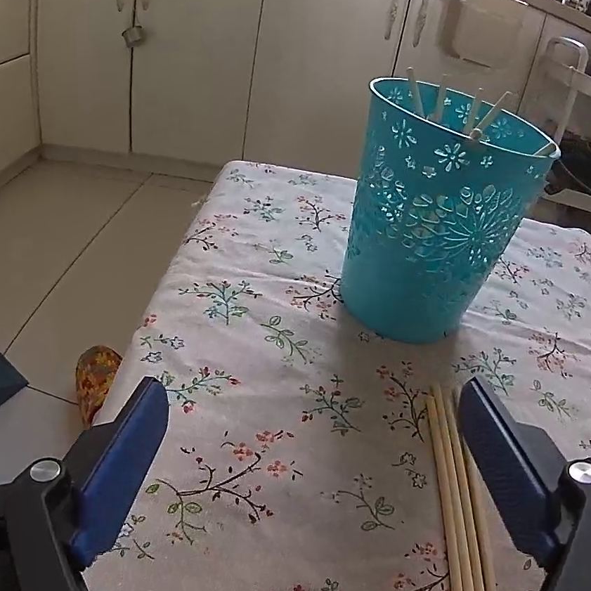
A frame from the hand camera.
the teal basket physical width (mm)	104
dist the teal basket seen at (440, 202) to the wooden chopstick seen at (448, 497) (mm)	165
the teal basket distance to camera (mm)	231
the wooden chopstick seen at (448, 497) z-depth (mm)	206
